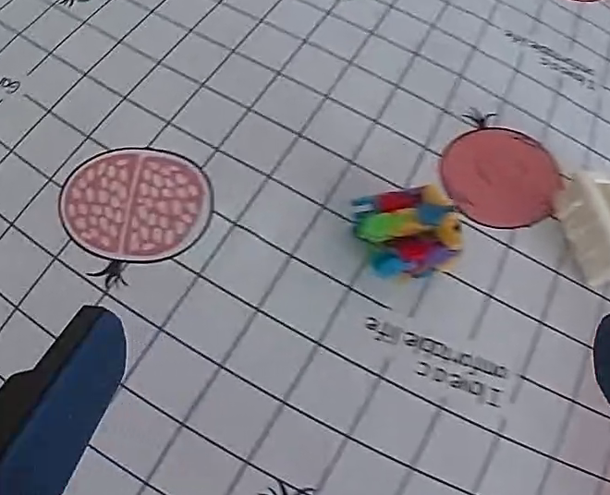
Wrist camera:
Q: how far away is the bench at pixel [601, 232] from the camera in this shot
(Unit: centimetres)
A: Roughly 24 centimetres.
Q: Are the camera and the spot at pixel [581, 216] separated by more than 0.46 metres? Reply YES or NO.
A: NO
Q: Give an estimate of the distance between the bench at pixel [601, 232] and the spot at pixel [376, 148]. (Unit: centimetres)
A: They're about 12 centimetres apart.
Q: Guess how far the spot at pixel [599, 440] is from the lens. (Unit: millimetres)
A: About 229 millimetres.
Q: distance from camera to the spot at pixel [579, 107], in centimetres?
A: 31 centimetres or so.
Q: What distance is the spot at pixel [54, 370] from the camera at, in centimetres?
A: About 9 centimetres from the camera.
